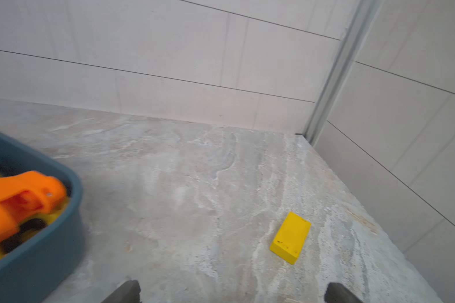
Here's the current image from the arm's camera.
How wide does the hand have to open to take the yellow block at (287, 243)?
[a] 0.016 m
[b] 0.031 m
[c] 0.008 m
[d] 0.062 m
b
how far apart the orange gun at (36, 195) and the yellow block at (287, 243)
[a] 0.111 m
[b] 0.227 m
b
